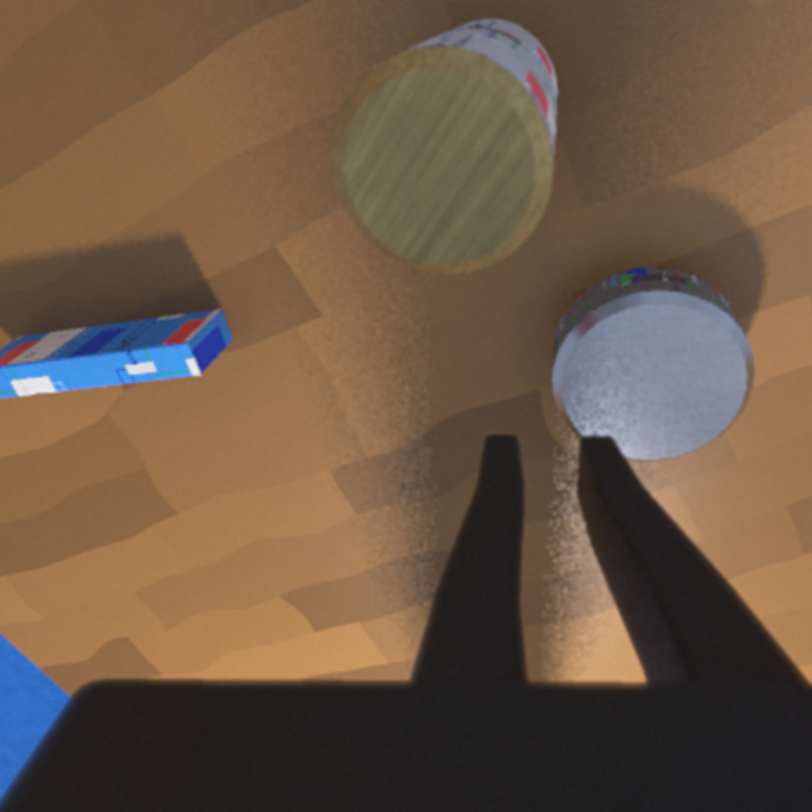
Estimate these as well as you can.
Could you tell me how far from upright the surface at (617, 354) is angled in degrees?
about 90°
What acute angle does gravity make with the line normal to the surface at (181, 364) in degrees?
about 1°
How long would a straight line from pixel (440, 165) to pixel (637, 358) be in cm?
about 15.5 cm
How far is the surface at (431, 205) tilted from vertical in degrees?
about 90°
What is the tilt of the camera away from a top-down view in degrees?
about 35°
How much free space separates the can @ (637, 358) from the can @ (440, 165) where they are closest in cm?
about 6.5 cm
